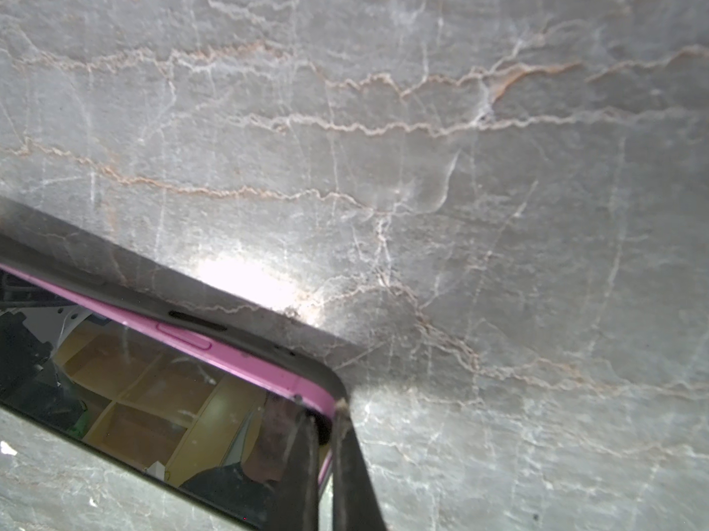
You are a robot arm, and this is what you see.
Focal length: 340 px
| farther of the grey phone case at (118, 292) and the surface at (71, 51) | The grey phone case at (118, 292). |
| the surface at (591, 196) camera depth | 0.081 m. |
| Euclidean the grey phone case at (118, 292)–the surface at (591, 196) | 0.134 m. |
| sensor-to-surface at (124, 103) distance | 0.088 m. |
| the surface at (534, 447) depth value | 0.107 m. |
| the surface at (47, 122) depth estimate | 0.093 m. |
